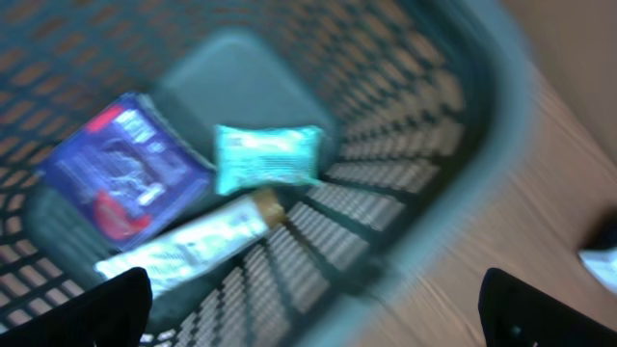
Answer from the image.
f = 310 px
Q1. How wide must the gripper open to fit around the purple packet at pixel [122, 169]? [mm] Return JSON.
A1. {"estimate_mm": 124}

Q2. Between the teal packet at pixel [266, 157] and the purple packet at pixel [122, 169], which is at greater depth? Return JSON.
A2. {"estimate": "teal packet"}

